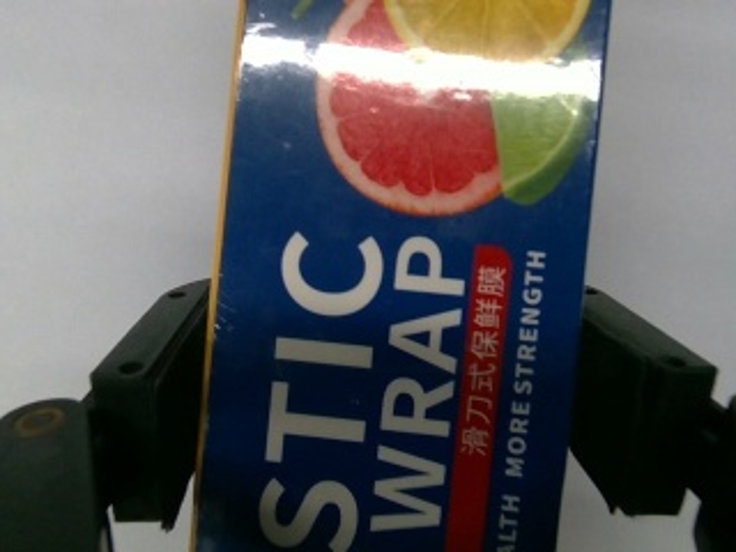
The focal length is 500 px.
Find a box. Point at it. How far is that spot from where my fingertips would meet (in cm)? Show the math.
Where the fingertips would meet: pixel (374, 304), depth ≈ 11.2 cm
Box: pixel (401, 231), depth ≈ 6.4 cm
Ahead = object depth - fingertip depth = 6.4 - 11.2 = -4.8 cm
Right of the fingertips ≈ 0.0 cm
Down from the fingertips ≈ -1.2 cm
Total distance = √(ahead² + right² + down²) = √((-4.8)² + 0.0² + (-1.2)²) = 4.9 cm
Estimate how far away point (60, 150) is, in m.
0.128
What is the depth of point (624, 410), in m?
0.068
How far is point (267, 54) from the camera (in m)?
0.060
